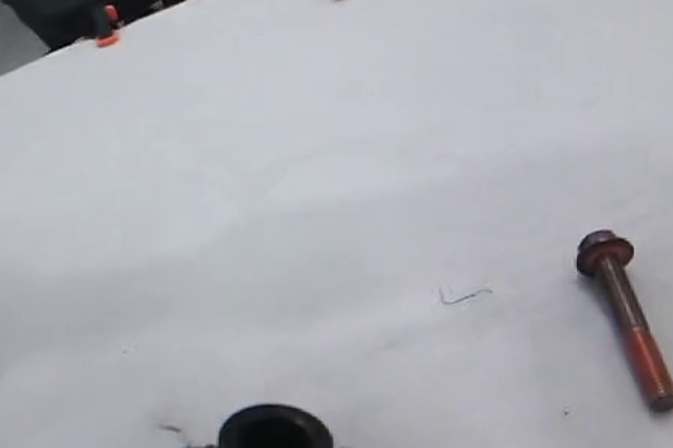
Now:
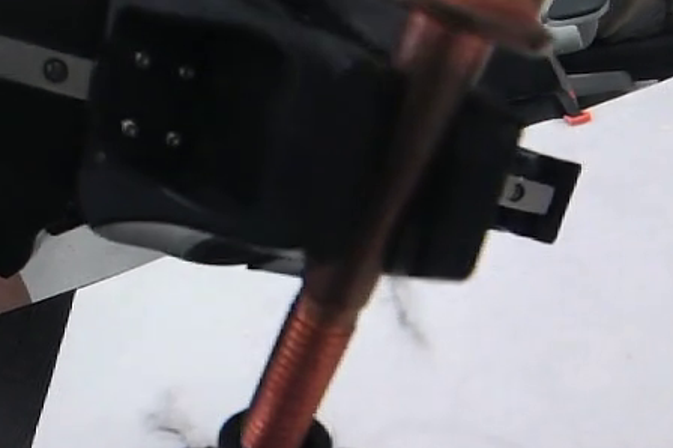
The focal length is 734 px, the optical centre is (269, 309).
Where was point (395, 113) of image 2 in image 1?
moved
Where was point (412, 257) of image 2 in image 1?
moved
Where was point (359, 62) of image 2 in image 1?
moved
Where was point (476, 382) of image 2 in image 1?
[426, 147]
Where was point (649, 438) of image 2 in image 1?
[614, 177]
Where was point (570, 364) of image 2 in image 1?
[523, 118]
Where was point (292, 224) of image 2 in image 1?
moved
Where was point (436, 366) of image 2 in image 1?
[380, 135]
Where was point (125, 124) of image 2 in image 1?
moved
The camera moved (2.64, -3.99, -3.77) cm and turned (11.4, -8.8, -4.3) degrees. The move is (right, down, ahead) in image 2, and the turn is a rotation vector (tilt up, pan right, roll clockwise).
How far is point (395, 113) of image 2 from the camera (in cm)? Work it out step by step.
Match in image 1: it moved, so can't triangulate
Depth: about 9.4 cm
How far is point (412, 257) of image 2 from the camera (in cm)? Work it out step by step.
Match in image 1: it moved, so can't triangulate
Depth: about 10.4 cm
